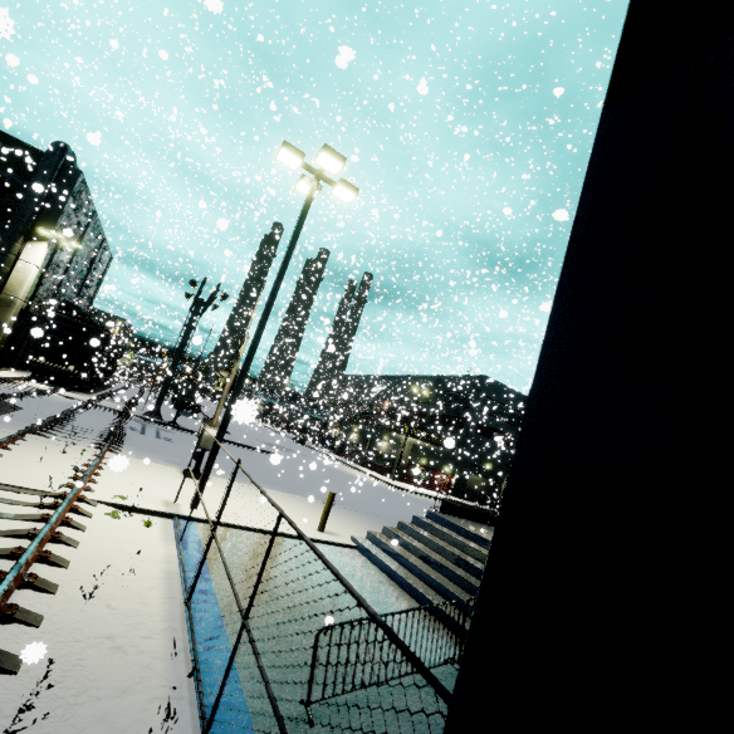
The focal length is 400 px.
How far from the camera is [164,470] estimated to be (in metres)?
13.3

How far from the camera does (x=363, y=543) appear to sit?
1140 centimetres

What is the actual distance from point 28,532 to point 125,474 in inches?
217

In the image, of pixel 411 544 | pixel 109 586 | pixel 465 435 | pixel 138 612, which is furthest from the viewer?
pixel 465 435

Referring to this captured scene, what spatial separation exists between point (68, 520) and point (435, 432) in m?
48.0

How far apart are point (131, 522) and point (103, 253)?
48402 millimetres

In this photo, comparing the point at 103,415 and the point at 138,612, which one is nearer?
the point at 138,612

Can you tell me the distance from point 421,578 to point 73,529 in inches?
285

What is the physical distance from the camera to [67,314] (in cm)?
2884

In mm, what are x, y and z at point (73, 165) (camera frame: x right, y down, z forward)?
(-21476, -14715, 30578)

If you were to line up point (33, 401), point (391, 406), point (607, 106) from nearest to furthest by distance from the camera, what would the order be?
1. point (607, 106)
2. point (33, 401)
3. point (391, 406)

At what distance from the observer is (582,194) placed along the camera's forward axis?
81.3 inches

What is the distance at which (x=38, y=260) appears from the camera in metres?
28.3

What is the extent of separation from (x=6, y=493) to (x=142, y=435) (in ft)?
46.8

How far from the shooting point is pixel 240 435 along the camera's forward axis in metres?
37.3

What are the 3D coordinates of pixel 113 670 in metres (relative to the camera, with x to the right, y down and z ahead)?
(-2.61, 3.16, 4.14)

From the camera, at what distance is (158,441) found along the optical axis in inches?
812

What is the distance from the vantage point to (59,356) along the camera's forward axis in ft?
93.7

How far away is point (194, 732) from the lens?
3.66 metres

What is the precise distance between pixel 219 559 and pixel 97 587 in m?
2.44

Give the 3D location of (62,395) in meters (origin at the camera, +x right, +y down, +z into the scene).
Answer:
(-18.71, 1.83, 25.21)

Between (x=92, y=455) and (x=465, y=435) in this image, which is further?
(x=465, y=435)

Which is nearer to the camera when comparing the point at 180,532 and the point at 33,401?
the point at 180,532
